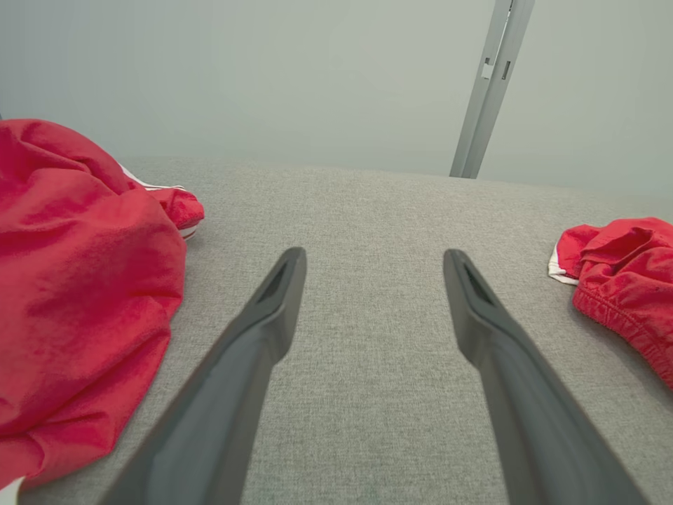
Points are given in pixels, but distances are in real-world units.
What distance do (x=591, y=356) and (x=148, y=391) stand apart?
0.916 ft

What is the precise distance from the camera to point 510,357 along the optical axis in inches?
2.72

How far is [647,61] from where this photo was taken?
638 mm

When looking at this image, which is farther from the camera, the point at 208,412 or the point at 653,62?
the point at 653,62

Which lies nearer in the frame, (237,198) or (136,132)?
(237,198)

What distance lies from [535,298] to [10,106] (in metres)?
0.986

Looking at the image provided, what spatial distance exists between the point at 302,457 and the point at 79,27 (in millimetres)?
814

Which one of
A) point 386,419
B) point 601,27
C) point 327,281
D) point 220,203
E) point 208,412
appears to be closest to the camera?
point 208,412

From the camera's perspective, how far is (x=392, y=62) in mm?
651

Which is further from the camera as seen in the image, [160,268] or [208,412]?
[160,268]

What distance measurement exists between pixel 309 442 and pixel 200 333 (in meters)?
0.095

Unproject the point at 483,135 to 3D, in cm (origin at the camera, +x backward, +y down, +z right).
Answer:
(-73.6, -26.2, 32.8)

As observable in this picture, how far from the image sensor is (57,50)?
637mm

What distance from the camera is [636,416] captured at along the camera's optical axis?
19.5cm

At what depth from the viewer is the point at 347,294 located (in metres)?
0.255

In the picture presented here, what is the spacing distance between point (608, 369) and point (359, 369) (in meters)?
0.170

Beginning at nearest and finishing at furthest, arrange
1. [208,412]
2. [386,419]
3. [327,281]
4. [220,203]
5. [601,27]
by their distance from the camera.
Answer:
[208,412]
[386,419]
[327,281]
[220,203]
[601,27]

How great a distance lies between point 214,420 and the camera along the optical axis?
6.3 cm

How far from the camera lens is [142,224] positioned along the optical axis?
0.191 meters

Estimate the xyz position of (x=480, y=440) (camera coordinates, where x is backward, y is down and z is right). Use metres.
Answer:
(-0.183, 0.102, 0.078)

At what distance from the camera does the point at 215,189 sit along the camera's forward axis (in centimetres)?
37.3

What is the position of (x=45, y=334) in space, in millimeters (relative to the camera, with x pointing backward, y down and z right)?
(-152, 36, -126)

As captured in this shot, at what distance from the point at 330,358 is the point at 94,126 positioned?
30.81 inches
